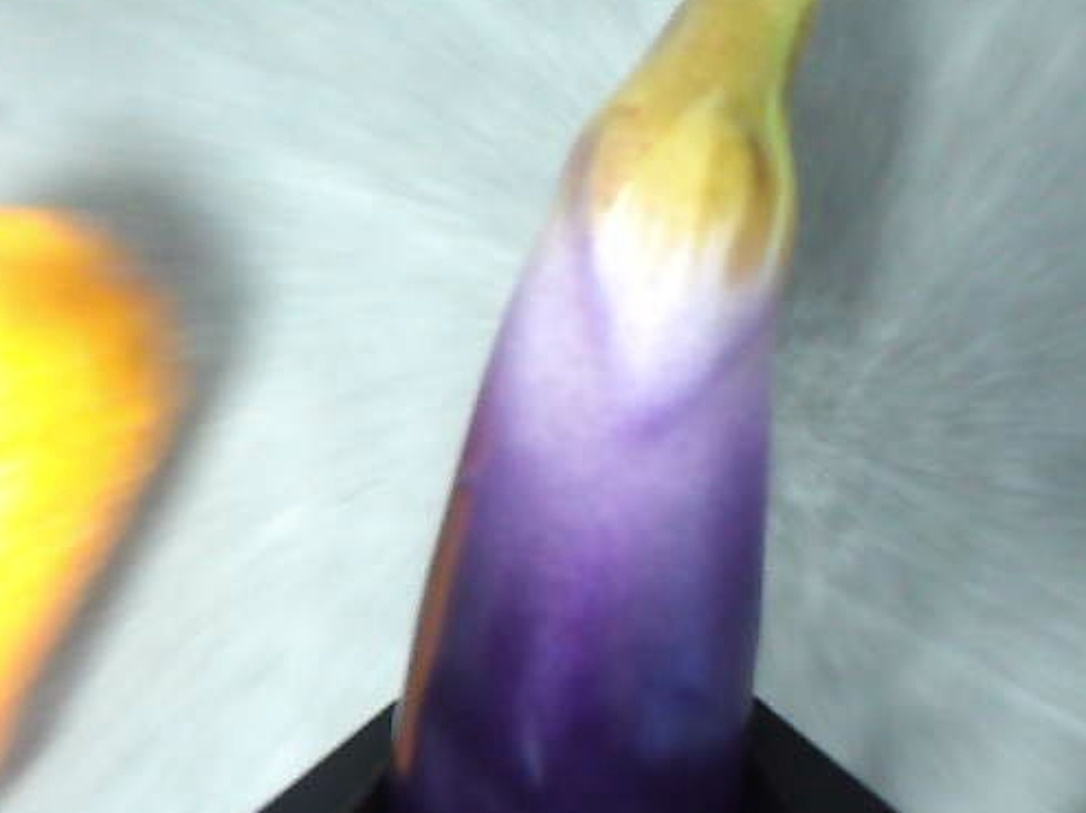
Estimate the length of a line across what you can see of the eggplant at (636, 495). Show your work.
Physical size: about 2.9 cm
Opposite edges: (453, 483), (765, 505)
Apparent size = sqrt((765 - 453)^2 + (505 - 483)^2) = 313 px
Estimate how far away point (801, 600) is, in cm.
14.8
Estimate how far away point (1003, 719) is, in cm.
14.7
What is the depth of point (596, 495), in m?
0.082
